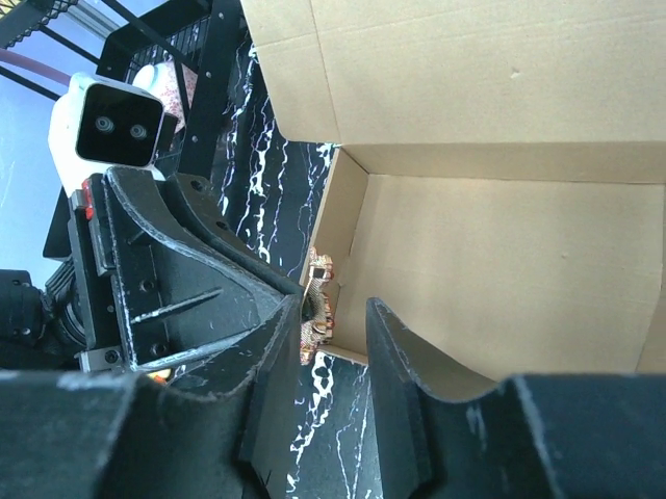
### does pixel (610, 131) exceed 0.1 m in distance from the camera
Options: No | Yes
Yes

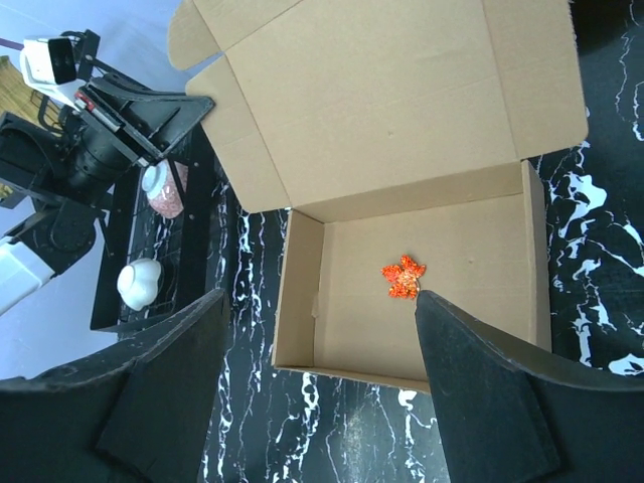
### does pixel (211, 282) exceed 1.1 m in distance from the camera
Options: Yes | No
No

